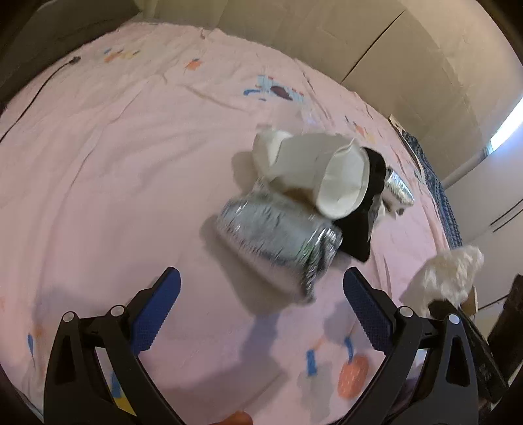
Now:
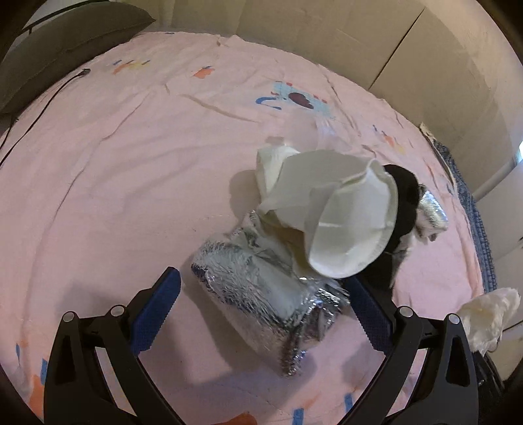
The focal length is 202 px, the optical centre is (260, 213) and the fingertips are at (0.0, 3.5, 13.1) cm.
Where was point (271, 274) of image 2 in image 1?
[286, 218]
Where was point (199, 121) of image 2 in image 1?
[198, 108]
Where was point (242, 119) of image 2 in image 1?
[234, 108]
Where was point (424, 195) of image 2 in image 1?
[391, 175]
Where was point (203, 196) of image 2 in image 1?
[212, 172]
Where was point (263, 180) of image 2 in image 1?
[265, 157]
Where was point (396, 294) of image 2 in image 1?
[373, 254]
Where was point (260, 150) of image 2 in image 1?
[260, 133]
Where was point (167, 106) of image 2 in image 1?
[167, 94]
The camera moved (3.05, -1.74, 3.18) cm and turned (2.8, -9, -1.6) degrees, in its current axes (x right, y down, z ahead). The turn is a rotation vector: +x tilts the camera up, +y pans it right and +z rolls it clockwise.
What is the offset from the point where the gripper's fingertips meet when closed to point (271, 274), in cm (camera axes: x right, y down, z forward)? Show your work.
Same point in image 1: (286, 218)
Lens distortion: small
Without the rotation = (286, 218) rotated by (-2.8, 9, 1.6) degrees = (319, 229)
Shift in x = 319 − 271 = 48 px
Pixels from centre = 319 − 260 = 59 px
Depth = (focal length × move right − pixels from centre × move ahead) ÷ shift = (202 × 3.05 − 59 × 3.18) ÷ 48 = (616.1 − 187.62) ÷ 48 = 428.48 ÷ 48 = 8.9 cm
Right of the camera = (x − centre x) × depth ÷ focal length = (271 − 260) × 8.9 ÷ 202 = 0.5 cm
Down from the camera = (y − centre y) × depth ÷ focal length = (274 − 213) × 8.9 ÷ 202 = 2.7 cm
Offset = (right, down, depth) − fingertips = (0.5, 2.7, 8.9) − (0.0, 3.5, 13.1) = (0.5, -0.8, -4.2) cm
Between the fingers? maybe
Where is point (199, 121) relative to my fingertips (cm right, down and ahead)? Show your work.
Same point in image 1: (198, 108)
Lens distortion: significant, but it mostly cancels in the depth
Without the rotation = (198, 108) rotated by (-2.8, 9, 1.6) degrees = (235, 122)
Shift in x = 235 − 199 = 36 px
Pixels from centre = 235 − 260 = -25 px
Depth = (focal length × move right − pixels from centre × move ahead) ÷ shift = (202 × 3.05 − (-25) × 3.18) ÷ 36 = (616.1 − (-79.5)) ÷ 36 = 695.6 ÷ 36 = 19.3 cm
Right of the camera ≈ -6.6 cm
Down from the camera ≈ -9.9 cm
Offset = (right, down, depth) − fingertips = (-6.6, -9.9, 19.3) − (0.0, 3.5, 13.1) = (-6.6, -13.4, 6.2) cm
Between the fingers? no
